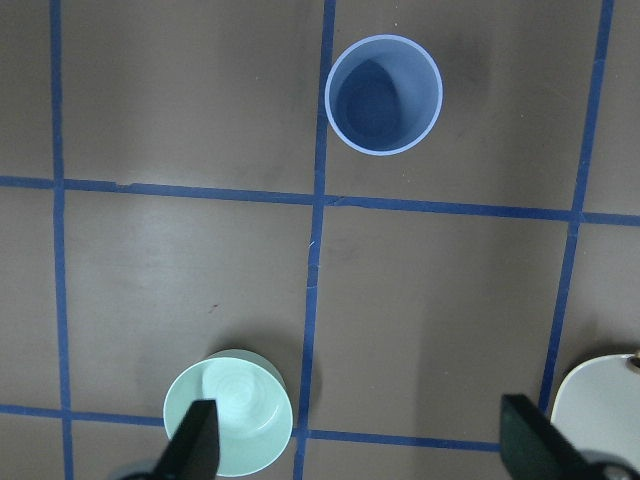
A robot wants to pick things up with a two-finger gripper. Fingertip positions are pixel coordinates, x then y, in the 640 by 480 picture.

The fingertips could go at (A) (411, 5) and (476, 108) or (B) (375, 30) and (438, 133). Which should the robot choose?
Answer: B

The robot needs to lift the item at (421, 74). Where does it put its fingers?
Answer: [[331, 60], [426, 140]]

